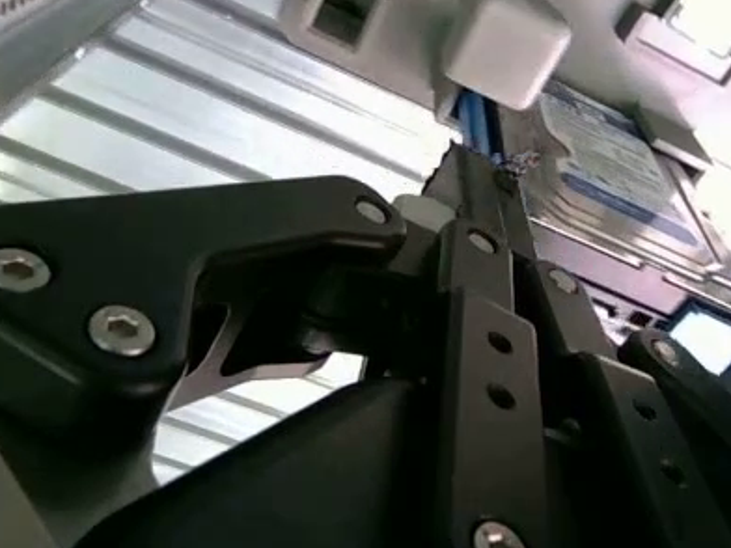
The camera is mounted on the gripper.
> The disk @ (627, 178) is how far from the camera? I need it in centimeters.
27.7
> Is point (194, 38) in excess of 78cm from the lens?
No.
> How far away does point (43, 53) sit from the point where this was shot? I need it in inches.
9.9
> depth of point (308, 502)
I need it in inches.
2.8
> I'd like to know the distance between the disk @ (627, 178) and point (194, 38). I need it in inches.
8.4
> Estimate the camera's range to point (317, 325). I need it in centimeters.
11.3
